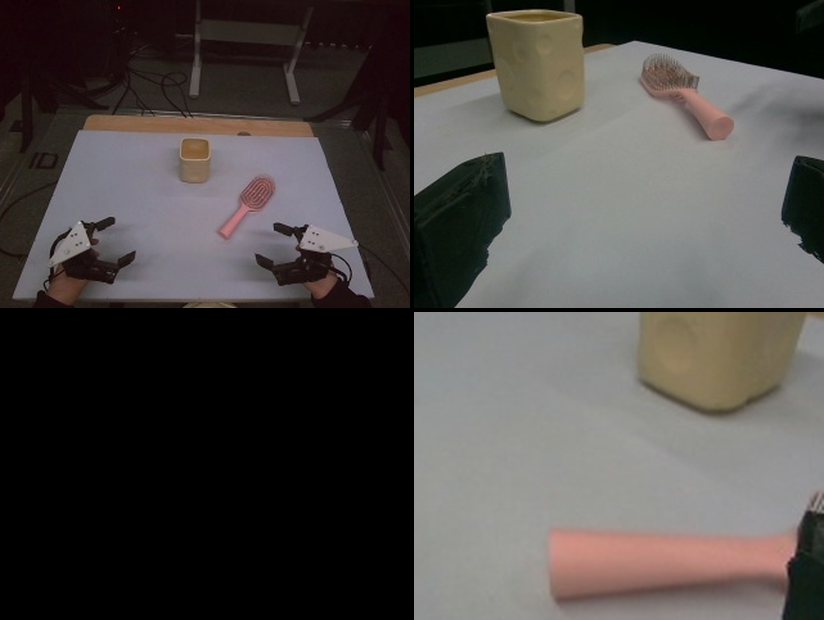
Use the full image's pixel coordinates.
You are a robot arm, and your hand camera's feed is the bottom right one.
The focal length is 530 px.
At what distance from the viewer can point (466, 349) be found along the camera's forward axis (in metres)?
0.432

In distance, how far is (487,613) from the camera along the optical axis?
22.1 cm

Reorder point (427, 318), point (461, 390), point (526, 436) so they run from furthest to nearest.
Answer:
point (427, 318) > point (461, 390) > point (526, 436)

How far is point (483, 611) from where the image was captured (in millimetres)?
222

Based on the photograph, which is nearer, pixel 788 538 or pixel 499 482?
pixel 788 538

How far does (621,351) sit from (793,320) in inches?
5.19

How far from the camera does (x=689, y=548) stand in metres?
0.227

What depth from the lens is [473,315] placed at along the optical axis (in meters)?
0.492

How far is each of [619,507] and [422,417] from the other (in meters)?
0.156

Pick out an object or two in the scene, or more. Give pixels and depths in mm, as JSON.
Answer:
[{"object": "brush handle", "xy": [657, 560], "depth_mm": 223}]

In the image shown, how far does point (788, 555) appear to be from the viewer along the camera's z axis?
232mm

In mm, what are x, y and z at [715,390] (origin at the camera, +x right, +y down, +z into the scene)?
(57, -45, 347)

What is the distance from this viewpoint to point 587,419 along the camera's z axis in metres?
0.352

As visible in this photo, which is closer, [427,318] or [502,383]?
[502,383]

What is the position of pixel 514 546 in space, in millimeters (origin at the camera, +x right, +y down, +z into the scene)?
(-52, 40, 256)

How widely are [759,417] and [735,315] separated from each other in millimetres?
74

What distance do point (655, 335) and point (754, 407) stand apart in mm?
81

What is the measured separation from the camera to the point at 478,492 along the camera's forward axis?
0.287 metres
